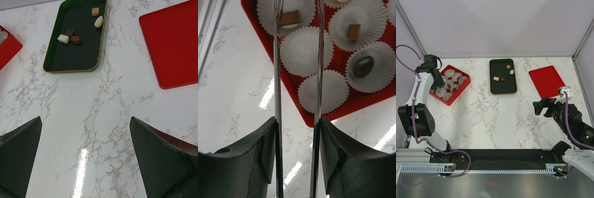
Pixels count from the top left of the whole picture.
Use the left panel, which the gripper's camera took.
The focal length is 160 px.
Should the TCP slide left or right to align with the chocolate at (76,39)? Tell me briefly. Left, as far as I can tell.
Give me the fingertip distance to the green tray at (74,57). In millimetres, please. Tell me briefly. It measures 388 mm.
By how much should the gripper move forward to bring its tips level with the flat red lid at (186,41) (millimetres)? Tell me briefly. Still 296 mm.
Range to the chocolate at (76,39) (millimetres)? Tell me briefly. 509 mm from the camera.
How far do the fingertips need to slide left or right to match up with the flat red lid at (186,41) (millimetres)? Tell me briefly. It comes to 261 mm to the right.
